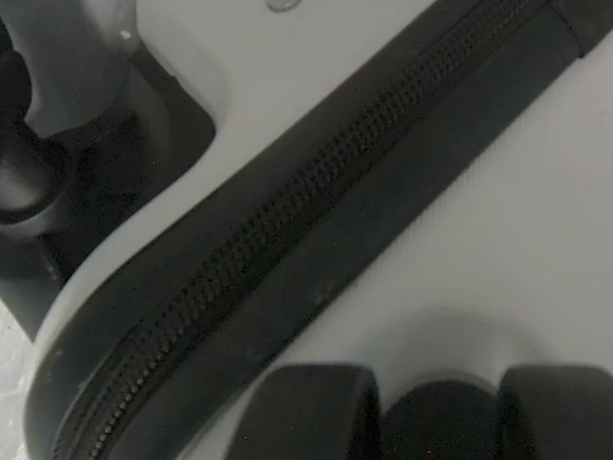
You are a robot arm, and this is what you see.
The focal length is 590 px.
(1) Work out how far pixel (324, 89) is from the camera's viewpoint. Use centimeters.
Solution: Somewhere near 14.8 centimeters.
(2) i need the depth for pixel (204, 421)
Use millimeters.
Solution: I'd estimate 115 millimeters.
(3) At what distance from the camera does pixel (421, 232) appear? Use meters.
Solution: Depth: 0.122 meters.
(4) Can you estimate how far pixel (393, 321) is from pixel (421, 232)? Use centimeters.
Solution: I'd say 1.8 centimeters.
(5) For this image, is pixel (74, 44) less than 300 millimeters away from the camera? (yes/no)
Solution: Yes
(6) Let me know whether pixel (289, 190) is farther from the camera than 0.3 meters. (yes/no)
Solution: No
